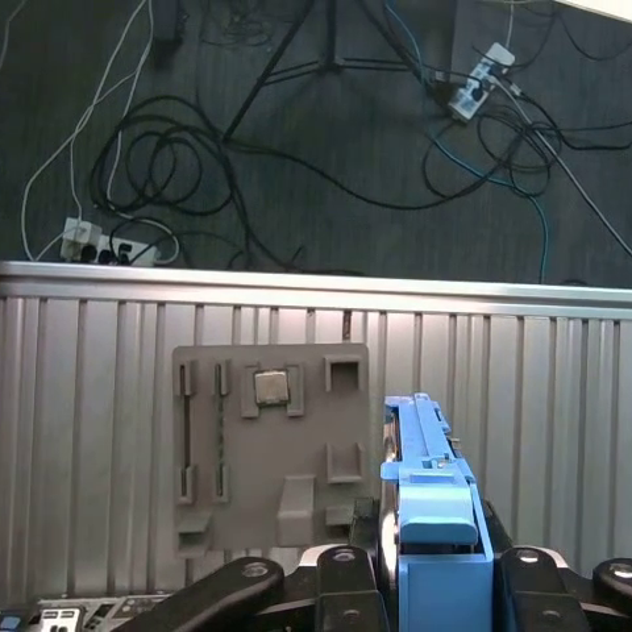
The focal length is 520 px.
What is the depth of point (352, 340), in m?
0.58
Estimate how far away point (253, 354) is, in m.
0.56
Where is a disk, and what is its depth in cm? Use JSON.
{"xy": [390, 527], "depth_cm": 12.5}
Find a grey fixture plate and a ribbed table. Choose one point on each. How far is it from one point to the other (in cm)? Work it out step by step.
Grey fixture plate: pixel (271, 449), depth ≈ 55.7 cm
Ribbed table: pixel (560, 421), depth ≈ 60.6 cm
Offset in the image plane ≈ 32.6 cm
Depth offset = 60.6 − 55.7 = 4.9 cm
Total distance = √(offset in the image plane² + depth offset²) = √(32.6² + 4.9²) = 33.0 cm
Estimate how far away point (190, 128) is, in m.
1.39
